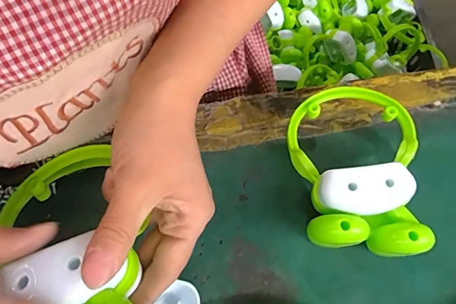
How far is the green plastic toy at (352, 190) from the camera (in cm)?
29.8
